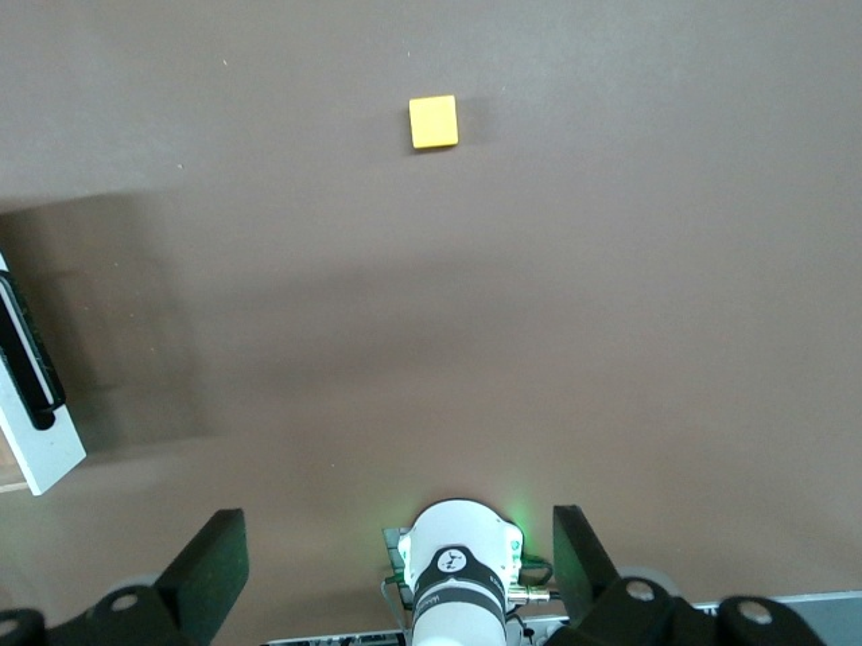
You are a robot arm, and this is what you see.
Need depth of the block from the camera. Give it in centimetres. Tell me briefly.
The range from the camera to the block is 56.6 cm.
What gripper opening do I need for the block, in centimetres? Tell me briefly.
The real-world width of the block is close to 4.9 cm.
